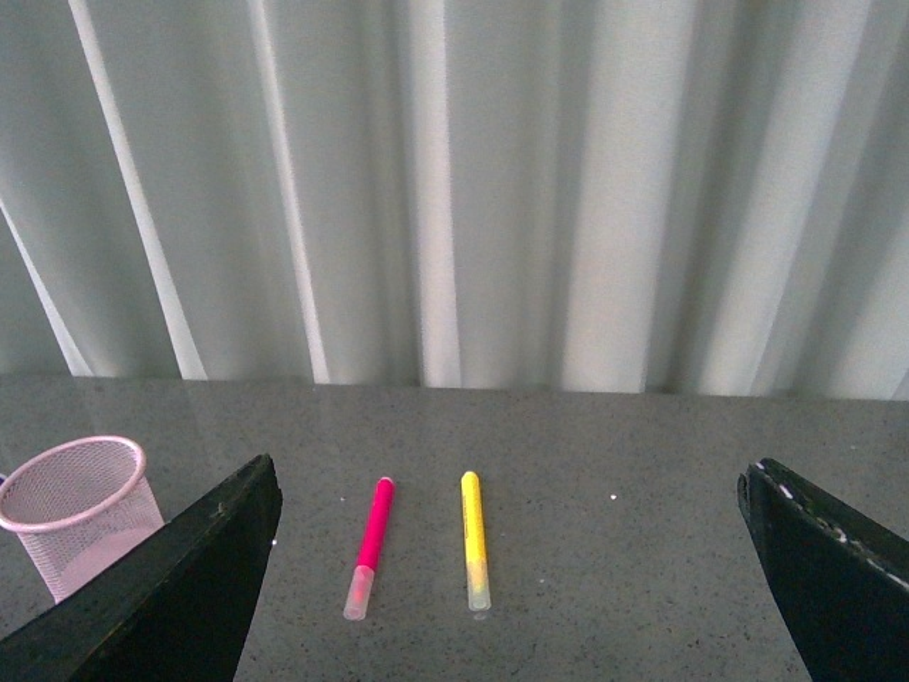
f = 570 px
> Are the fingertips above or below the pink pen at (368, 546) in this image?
above
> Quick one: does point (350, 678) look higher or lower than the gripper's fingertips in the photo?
lower
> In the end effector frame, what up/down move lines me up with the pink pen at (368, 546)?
down 285 mm
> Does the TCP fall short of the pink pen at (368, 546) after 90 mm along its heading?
yep
